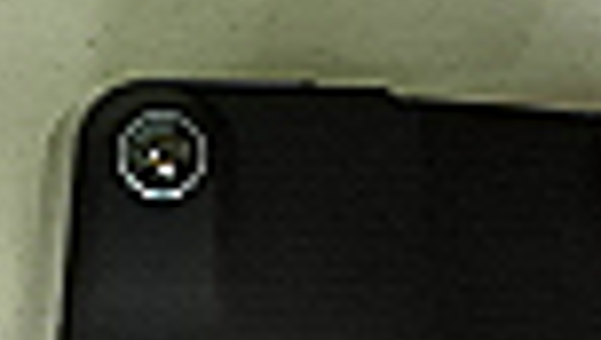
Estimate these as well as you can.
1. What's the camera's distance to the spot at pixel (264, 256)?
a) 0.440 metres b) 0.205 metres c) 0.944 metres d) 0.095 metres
a
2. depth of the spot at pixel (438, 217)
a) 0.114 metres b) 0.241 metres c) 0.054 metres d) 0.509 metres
d
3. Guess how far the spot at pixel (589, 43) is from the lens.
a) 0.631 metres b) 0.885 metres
b
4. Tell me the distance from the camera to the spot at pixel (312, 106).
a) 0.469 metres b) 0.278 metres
a
